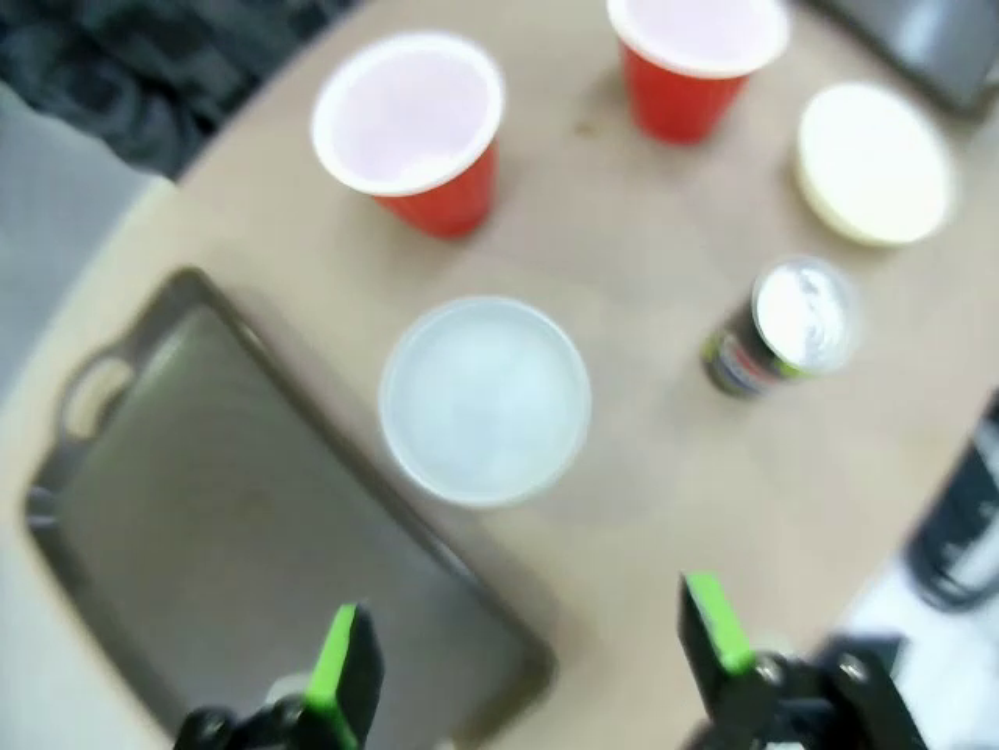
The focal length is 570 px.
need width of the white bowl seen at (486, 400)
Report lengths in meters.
About 0.115m, judging by the image.
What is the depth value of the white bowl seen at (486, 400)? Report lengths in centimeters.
It's roughly 34.7cm from the lens.
